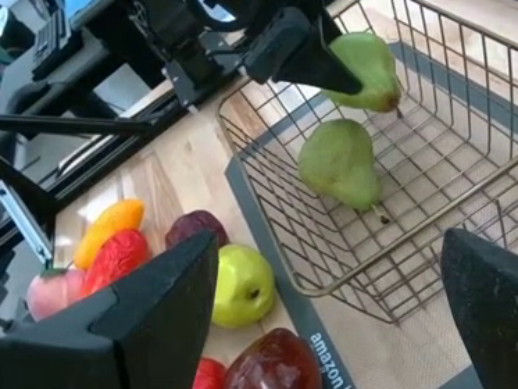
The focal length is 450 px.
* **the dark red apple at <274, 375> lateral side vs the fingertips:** left
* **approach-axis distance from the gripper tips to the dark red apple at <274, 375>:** 14.8cm
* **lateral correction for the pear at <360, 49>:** right by 4.7cm
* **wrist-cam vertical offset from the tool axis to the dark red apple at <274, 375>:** down by 18.3cm
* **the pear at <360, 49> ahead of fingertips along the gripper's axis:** 31.5cm
